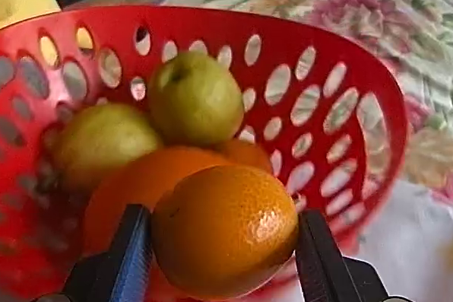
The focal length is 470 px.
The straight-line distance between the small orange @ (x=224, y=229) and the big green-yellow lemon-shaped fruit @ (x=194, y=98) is 16.4 centimetres.
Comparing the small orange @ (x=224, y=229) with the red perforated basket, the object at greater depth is the red perforated basket.
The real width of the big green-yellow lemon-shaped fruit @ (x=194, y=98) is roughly 5.4 centimetres.
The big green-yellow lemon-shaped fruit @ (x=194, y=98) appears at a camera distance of 26.6 centimetres.
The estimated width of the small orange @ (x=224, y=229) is 3.7 centimetres.
